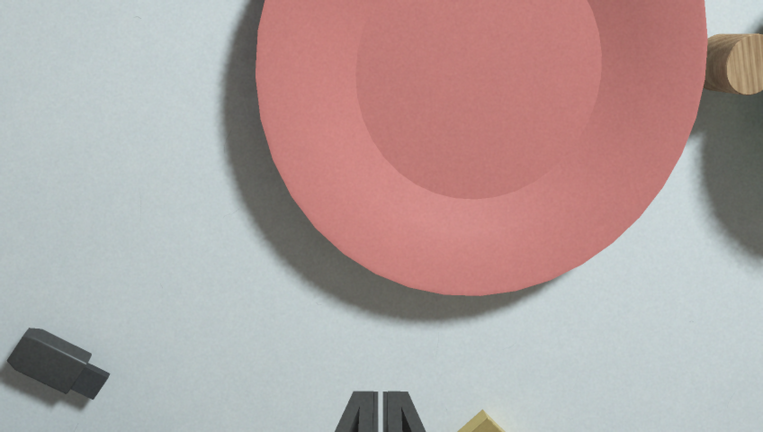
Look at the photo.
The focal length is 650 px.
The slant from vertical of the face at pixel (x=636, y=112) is 67°.
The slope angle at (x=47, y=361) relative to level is 0°.
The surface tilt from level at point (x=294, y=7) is 23°.
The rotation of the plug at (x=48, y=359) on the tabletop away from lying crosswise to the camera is 36°.
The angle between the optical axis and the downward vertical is 19°.
